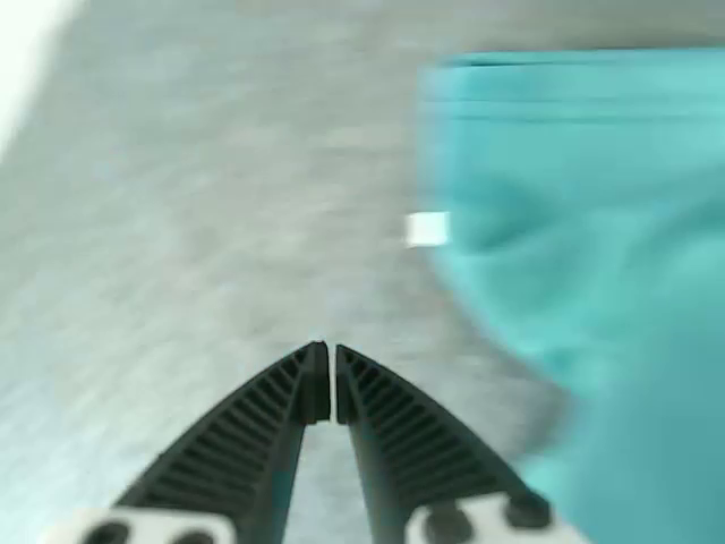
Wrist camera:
Query: In the real world, how wide is the small white tag at pixel (427, 229)?
Result: 1.9 cm
Query: Depth to the small white tag at pixel (427, 229), please.
Options: 10.6 cm | 21.0 cm | 5.3 cm | 2.7 cm
Result: 21.0 cm
